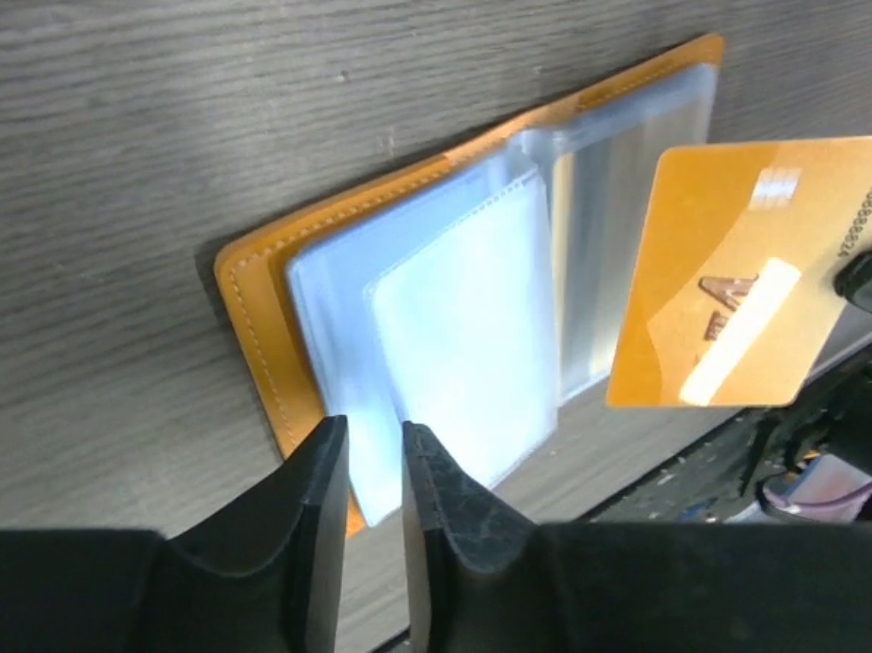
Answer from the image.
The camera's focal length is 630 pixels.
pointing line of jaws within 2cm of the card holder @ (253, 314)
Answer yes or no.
No
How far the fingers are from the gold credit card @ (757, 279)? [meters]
Distance is 0.102m.
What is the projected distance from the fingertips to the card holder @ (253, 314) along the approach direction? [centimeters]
The card holder @ (253, 314) is 1.0cm ahead.
